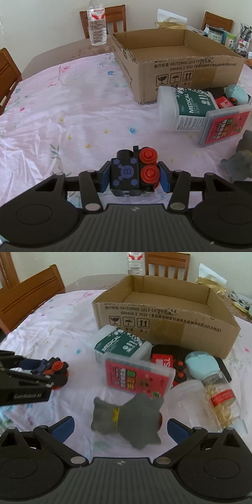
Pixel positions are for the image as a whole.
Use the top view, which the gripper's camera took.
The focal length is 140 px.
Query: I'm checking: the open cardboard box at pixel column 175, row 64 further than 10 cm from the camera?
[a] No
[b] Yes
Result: b
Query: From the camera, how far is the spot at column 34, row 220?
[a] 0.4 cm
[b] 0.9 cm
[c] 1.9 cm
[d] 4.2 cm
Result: d
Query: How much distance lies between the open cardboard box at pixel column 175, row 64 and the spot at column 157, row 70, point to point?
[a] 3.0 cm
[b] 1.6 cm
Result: a
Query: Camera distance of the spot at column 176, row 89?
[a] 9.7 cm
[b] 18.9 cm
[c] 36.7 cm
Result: b
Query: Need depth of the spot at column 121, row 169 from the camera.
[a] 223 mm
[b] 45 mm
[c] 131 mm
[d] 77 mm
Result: c
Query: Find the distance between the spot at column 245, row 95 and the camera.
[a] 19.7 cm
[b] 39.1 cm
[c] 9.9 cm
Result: a
